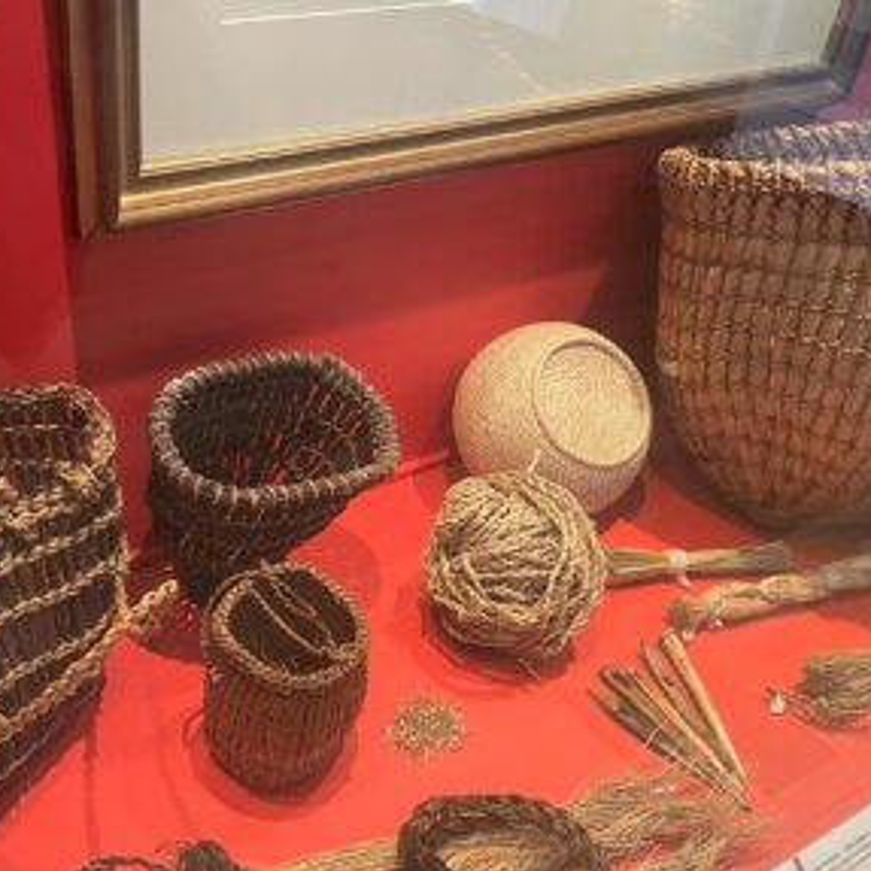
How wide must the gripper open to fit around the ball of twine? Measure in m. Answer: 0.11
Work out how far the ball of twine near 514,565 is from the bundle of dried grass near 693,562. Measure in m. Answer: 0.19
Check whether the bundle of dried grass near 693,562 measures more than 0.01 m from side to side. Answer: Yes
